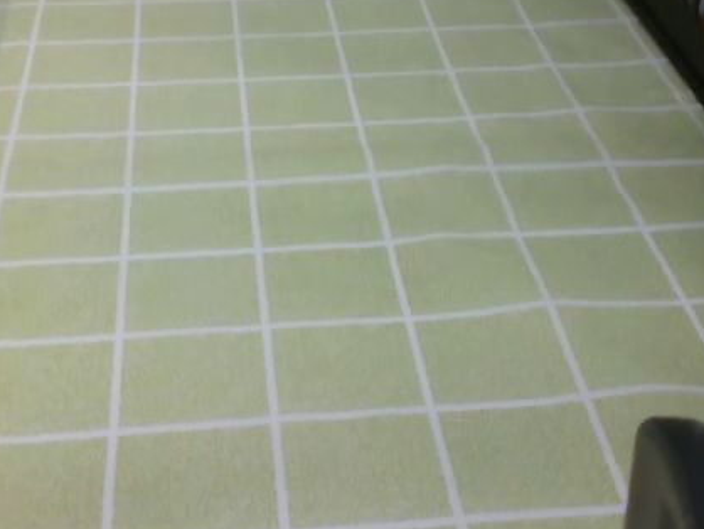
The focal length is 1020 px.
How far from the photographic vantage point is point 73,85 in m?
0.462

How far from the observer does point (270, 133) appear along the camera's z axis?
438 mm

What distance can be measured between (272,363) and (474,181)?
0.425ft

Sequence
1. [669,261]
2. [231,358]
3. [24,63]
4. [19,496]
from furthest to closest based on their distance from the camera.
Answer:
[24,63] → [669,261] → [231,358] → [19,496]

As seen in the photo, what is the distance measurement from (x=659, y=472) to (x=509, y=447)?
0.212m

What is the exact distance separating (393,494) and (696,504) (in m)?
0.214

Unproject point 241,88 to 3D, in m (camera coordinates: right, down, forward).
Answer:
(-0.050, -0.081, 0.464)

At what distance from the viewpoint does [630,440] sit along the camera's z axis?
1.047 feet

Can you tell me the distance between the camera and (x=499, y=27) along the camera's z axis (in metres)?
0.518

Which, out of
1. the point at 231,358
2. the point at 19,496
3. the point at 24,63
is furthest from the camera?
the point at 24,63

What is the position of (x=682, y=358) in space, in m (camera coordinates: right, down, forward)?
(0.110, 0.031, 0.347)

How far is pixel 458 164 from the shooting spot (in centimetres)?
42.6

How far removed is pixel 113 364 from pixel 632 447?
16.5cm

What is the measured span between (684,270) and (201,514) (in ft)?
0.654

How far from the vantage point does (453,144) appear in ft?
1.433

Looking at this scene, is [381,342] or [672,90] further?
[672,90]

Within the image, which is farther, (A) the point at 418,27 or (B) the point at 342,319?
(A) the point at 418,27

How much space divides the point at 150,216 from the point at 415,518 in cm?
16.4

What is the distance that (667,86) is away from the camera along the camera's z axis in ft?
1.571

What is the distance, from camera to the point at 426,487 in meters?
0.301

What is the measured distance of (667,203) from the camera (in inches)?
16.18

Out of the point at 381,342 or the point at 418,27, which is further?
the point at 418,27

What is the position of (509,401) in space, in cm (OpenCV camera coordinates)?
(5.0, 4.3, 32.8)
